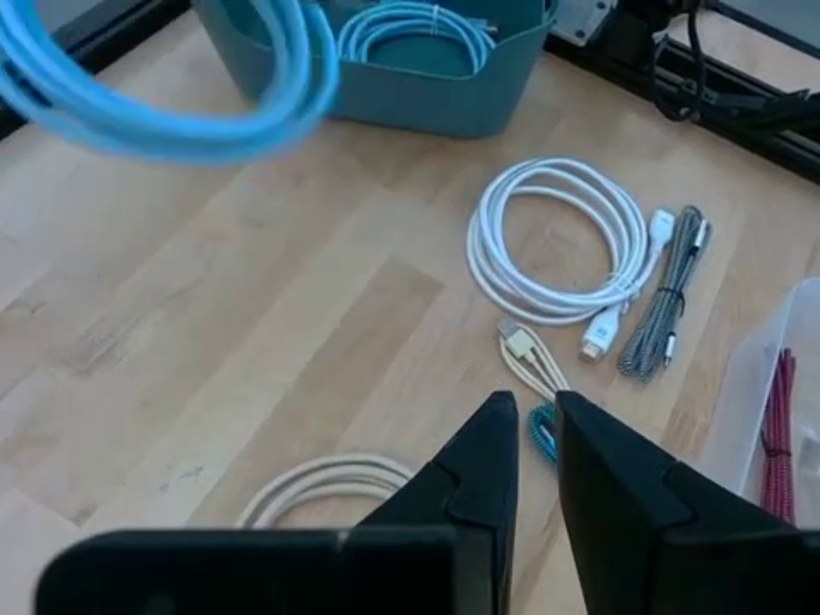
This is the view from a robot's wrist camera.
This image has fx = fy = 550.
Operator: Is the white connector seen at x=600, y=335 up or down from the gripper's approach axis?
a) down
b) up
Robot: a
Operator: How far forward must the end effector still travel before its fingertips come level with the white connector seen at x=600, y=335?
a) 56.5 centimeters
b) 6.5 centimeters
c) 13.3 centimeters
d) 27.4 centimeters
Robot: d
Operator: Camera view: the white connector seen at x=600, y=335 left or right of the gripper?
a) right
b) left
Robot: a
